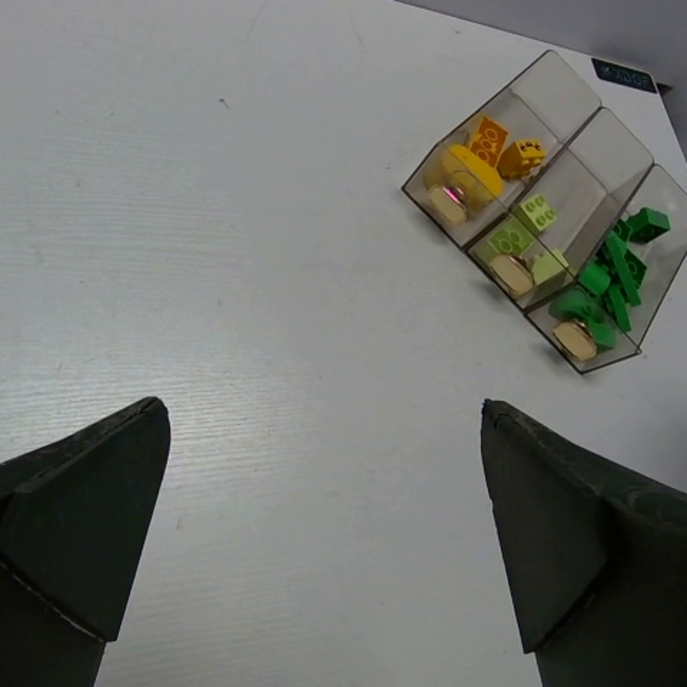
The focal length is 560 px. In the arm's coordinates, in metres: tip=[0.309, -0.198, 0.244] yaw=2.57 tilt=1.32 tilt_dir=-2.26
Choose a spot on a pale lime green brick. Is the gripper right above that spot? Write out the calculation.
Pale lime green brick: at (533, 206)
Where the gripper would land: (180, 513)
Offset right in the picture ~ 0.284 m
Offset up in the picture ~ 0.291 m
Picture right, in the arm's axes = (cos(yaw), sin(yaw)) = (cos(2.57), sin(2.57)) = (-0.841, 0.541)
Picture up, in the arm's axes = (-sin(yaw), cos(yaw)) = (-0.541, -0.841)
Move = offset right * picture right + offset up * picture up = 0.284 * (-0.841, 0.541) + 0.291 * (-0.541, -0.841) = (-0.396, -0.091) m
Goal = tip + move = (0.309, -0.198) + (-0.396, -0.091) = (-0.087, -0.289) m
Distance to move = sqrt((-0.396)**2 + (-0.091)**2) = 0.406 m
Lined up (within 0.02 m)? 0.406 >= 0.02, so no
